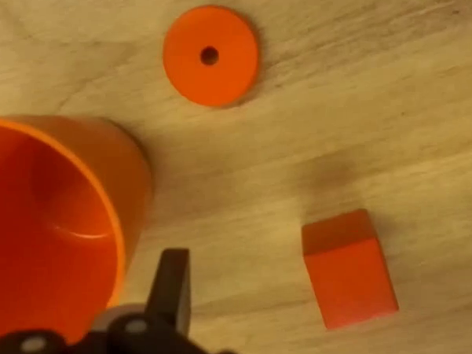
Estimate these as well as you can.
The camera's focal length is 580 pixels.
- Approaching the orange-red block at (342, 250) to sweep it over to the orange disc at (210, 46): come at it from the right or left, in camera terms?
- Right.
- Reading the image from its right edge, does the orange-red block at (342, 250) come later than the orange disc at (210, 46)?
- No.
